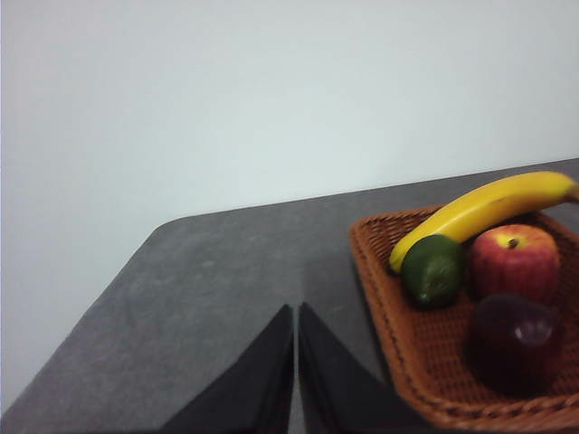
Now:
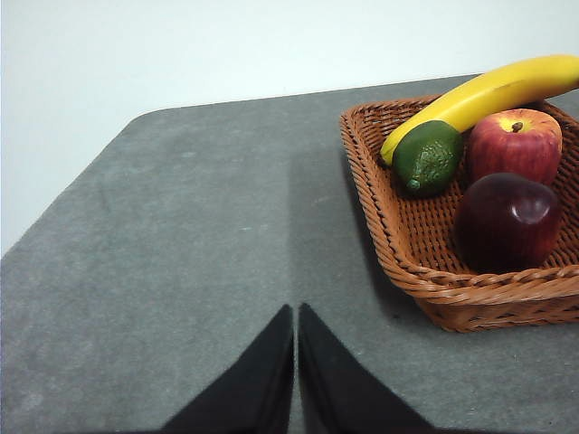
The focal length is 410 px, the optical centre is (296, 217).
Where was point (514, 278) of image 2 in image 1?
[524, 407]
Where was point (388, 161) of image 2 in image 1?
[397, 270]
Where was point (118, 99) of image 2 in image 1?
[143, 210]
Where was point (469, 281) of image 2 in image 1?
[482, 412]
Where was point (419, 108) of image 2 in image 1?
[422, 218]
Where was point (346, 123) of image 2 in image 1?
[355, 237]
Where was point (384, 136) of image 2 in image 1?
[392, 244]
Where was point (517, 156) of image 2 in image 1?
[517, 272]
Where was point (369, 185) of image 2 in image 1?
[380, 304]
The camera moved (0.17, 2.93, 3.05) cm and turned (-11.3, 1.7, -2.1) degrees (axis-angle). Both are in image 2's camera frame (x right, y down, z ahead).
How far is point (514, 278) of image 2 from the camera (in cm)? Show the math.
Same point in image 1: (524, 407)
Lens distortion: small
Corrected for the turn = (524, 407) rotated by (11.3, -1.7, 2.1) degrees = (489, 321)
Parallax in y = 321 - 278 = 43 px
Pixels from centre = 321 - 217 = 104 px
Depth = (focal length * move down - pixels from centre * move ahead) / parallax = (410 * 2.93 - 104 * 3.05) / 43 = (1201.3 - 317.2) / 43 = 884.1 / 43 = 20.6 cm
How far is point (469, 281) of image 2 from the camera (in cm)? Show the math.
Same point in image 1: (482, 412)
Lens distortion: small
Corrected for the turn = (482, 412) rotated by (11.3, -1.7, 2.1) degrees = (450, 324)
Parallax in y = 324 - 281 = 43 px
Pixels from centre = 324 - 217 = 107 px
Depth = (focal length * move down - pixels from centre * move ahead) / parallax = (410 * 2.93 - 107 * 3.05) / 43 = (1201.3 - 326.35) / 43 = 874.95 / 43 = 20.3 cm
